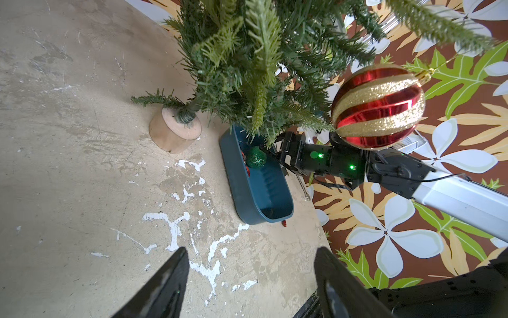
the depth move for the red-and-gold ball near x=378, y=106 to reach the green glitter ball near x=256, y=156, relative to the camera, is farther
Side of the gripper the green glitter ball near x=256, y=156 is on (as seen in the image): right
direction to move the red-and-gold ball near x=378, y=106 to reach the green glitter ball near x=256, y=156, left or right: left
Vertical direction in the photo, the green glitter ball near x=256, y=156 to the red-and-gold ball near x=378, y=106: up.
